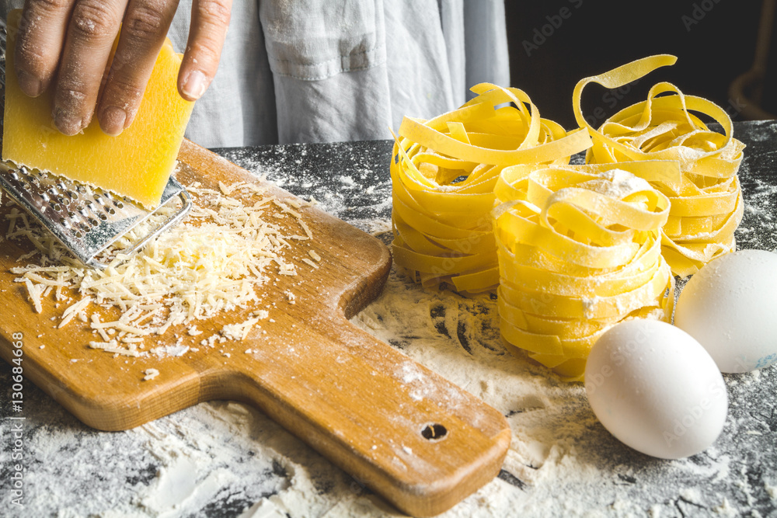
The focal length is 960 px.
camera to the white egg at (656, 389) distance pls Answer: Maybe 337 millimetres.
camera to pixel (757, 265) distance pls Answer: Maybe 374 millimetres.
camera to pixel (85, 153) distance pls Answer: Maybe 407 millimetres.
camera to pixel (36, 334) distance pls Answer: Maybe 388 millimetres.
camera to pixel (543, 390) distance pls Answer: Maybe 388 millimetres.
